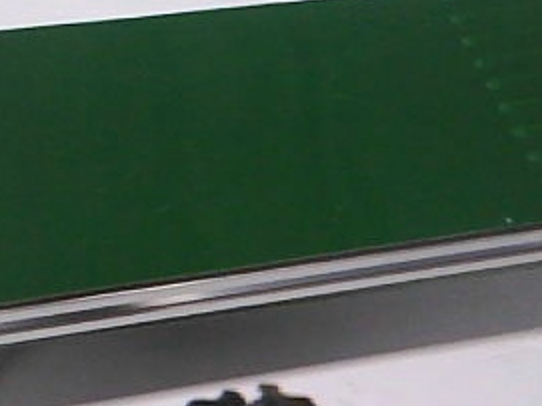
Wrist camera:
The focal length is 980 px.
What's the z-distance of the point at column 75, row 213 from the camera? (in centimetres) 36.4 cm
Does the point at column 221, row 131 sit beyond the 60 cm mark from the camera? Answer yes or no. no
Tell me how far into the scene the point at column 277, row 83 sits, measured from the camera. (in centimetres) 41.9 cm
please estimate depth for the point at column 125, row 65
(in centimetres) 42.2 cm
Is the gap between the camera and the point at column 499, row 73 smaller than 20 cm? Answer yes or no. no
